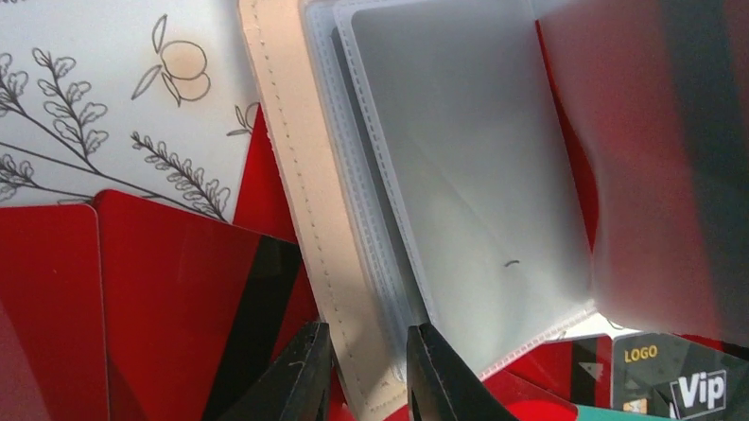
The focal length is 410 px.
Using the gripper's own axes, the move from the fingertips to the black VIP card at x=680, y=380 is 11.3 centimetres right, 5.1 centimetres down and 3.6 centimetres forward.
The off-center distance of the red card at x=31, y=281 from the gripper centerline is 6.9 centimetres left.
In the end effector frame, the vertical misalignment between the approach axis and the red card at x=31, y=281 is 2.1 centimetres up.
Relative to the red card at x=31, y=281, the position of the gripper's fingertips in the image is lower.
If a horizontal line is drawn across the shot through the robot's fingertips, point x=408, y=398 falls below it.
